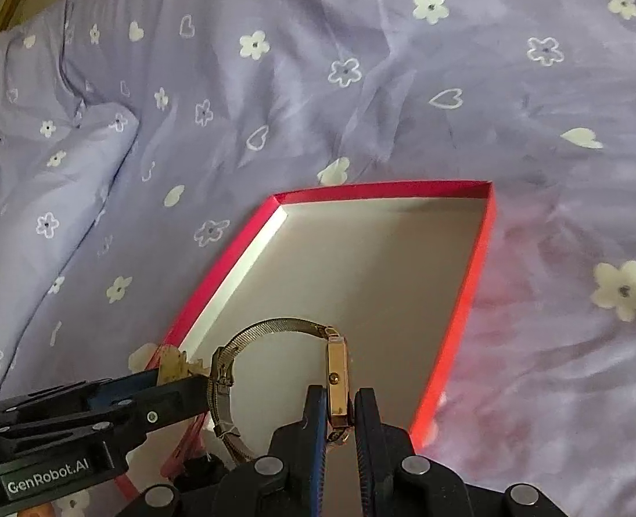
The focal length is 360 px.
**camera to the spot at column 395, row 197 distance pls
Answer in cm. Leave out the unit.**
27.7

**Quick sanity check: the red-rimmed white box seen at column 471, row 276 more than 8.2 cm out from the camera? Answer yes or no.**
yes

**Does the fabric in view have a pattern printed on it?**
Yes, the fabric is printed with flowers and hearts.

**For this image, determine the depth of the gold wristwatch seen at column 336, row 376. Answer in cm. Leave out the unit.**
12.0

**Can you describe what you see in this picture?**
Black gripper jaws are at a gold-coloured watch with a mesh band, above a white box with a red rim on a purple cloth printed with flowers and hearts.

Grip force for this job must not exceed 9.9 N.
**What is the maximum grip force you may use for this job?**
9.9 N

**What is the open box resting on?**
The open box is resting on a purple patterned cloth.

